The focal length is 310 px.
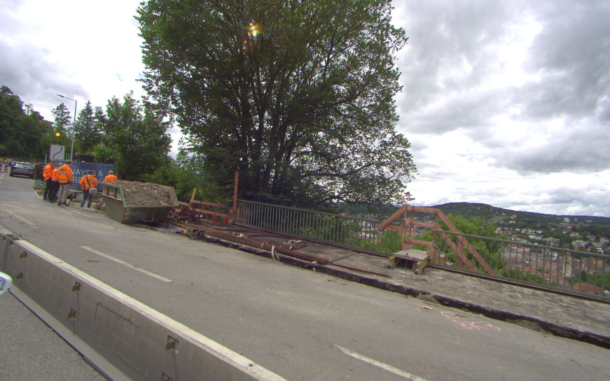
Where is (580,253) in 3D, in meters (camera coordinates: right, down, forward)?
(6.47, 1.24, 7.39)

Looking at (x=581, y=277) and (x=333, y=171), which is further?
(x=333, y=171)

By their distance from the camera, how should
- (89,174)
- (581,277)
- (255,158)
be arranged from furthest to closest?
(89,174)
(255,158)
(581,277)

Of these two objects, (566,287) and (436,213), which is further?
(436,213)

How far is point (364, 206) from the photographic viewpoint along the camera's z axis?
19.4 metres

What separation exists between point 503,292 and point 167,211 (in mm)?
10674

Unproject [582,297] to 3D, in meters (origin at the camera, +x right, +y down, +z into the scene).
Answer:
(6.38, 2.18, 7.24)

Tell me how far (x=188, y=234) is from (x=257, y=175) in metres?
5.22

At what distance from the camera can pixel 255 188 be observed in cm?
1473

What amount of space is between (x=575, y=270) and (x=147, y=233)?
11.4 meters

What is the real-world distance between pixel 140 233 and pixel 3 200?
7.99 metres

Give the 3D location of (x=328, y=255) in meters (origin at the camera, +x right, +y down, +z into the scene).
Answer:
(0.63, 1.57, 9.03)

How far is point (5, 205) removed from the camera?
11443 mm

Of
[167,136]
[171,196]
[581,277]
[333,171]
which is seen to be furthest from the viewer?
[167,136]

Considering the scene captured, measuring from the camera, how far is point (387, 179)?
14.6 m

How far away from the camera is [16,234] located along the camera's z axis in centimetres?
689

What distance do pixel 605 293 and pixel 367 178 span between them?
35.7 ft

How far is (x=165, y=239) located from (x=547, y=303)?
9.54m

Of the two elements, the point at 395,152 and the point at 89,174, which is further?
the point at 89,174

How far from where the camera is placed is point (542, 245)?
771 cm

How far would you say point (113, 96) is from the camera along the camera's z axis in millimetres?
26235

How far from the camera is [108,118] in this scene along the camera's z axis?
92.5 ft

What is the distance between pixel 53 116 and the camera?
262 ft
